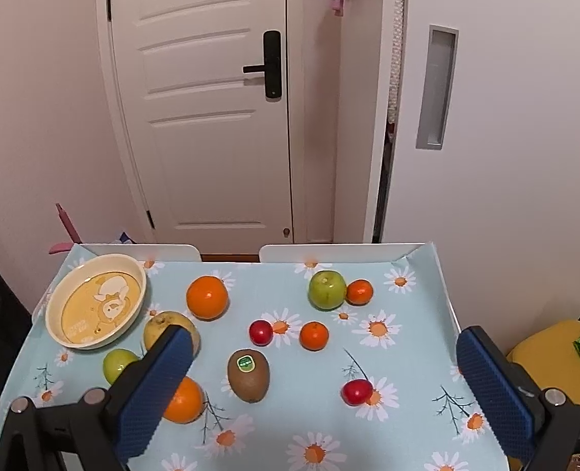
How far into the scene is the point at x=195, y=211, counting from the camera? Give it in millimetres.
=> 1511 millimetres
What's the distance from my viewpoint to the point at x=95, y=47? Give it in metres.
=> 0.961 metres
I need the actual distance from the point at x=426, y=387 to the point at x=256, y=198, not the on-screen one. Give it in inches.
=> 48.3 inches
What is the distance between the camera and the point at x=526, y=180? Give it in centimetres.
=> 46.7 centimetres
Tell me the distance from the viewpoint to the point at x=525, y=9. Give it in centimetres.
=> 27.8 centimetres
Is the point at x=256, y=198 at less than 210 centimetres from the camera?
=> yes
